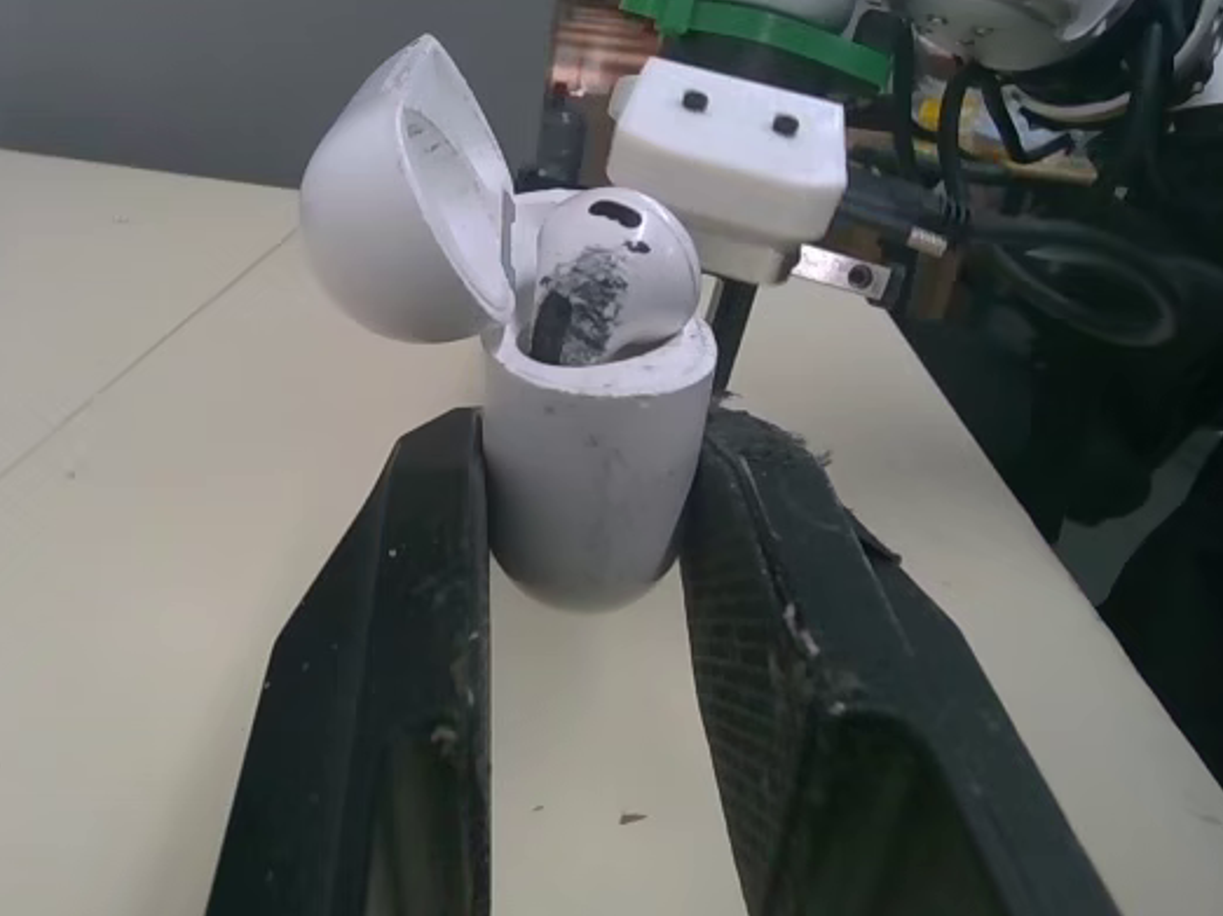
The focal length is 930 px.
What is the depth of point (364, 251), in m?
0.071
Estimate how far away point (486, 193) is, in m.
0.078
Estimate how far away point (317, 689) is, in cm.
6.1
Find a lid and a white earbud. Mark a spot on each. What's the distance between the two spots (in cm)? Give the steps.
Lid: pixel (404, 209), depth ~ 6.8 cm
White earbud: pixel (617, 261), depth ~ 7.7 cm
Gap in the image plane ~ 1.7 cm
Depth gap = 7.7 - 6.8 = 0.9 cm
Distance = sqrt(gap in the image plane**2 + depth gap**2) = sqrt(1.7**2 + 0.9**2) = 1.9 cm
